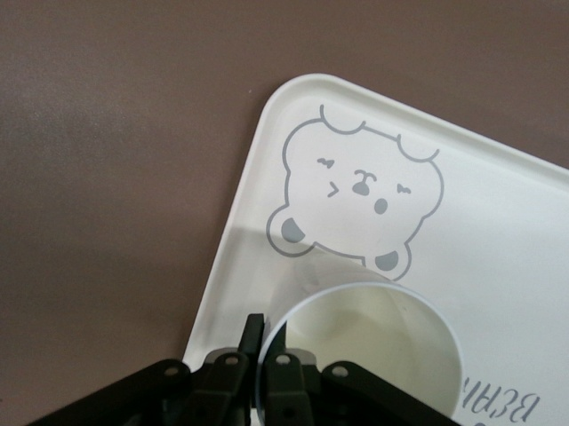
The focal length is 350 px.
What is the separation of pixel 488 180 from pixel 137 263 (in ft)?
0.723

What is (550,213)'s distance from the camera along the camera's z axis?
0.225 m

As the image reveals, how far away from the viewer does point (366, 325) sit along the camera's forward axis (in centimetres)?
19.3

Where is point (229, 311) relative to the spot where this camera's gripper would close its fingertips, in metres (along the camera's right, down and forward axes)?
(-0.024, -0.006, 0.040)

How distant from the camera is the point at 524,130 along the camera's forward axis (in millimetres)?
219

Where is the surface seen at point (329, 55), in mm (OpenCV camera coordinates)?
(24, -94, 199)

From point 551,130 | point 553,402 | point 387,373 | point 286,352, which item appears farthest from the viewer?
point 553,402

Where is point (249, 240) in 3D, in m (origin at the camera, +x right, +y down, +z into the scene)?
(-0.022, 0.014, 0.202)

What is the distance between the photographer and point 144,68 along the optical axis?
18.8cm

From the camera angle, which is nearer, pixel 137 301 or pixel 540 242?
pixel 137 301

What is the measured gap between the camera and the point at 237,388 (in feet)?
0.327

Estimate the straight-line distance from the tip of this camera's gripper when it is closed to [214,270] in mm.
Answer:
55

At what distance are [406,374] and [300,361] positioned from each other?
6.9 centimetres

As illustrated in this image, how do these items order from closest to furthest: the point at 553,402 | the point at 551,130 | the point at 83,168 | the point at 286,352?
the point at 286,352
the point at 83,168
the point at 551,130
the point at 553,402

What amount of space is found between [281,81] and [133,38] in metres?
0.083

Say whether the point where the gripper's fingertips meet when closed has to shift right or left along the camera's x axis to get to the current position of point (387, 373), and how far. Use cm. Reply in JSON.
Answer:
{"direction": "right", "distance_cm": 6.0}

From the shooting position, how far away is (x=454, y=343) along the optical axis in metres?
0.134

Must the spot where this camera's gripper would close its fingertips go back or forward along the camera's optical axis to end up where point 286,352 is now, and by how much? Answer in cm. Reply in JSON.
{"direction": "back", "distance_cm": 4.0}

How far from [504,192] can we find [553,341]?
0.372 feet

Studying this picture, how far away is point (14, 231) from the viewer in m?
0.189

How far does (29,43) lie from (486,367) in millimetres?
337

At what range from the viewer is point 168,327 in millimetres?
205

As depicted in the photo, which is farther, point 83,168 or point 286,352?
point 83,168

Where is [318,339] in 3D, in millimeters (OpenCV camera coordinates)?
(19, 73, 204)

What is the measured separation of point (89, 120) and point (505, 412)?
0.326 meters

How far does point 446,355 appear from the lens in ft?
0.460

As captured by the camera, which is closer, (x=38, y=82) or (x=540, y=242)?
(x=38, y=82)
